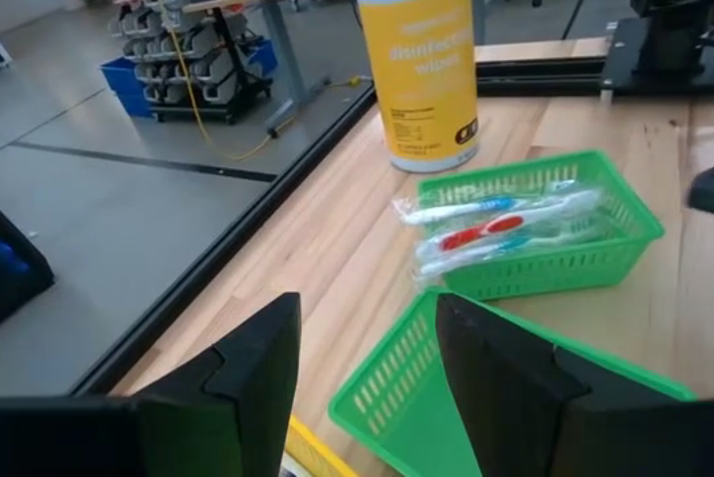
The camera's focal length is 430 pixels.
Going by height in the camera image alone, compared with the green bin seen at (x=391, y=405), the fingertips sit higher.
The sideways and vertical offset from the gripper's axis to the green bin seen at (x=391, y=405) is 2.9 cm to the right and 14.4 cm down.
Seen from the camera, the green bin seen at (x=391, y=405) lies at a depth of 28.5 cm.
